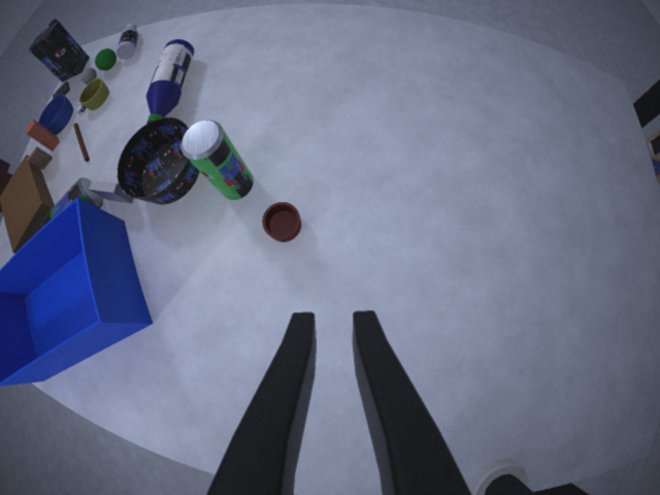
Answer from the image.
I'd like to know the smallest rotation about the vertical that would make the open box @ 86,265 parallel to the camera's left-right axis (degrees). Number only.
27

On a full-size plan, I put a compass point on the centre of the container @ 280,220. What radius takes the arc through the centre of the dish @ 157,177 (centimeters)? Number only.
22.2

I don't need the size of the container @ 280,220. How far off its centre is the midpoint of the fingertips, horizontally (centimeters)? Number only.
15.0

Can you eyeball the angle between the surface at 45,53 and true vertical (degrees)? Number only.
0

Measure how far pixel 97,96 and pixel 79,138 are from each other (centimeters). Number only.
9.9

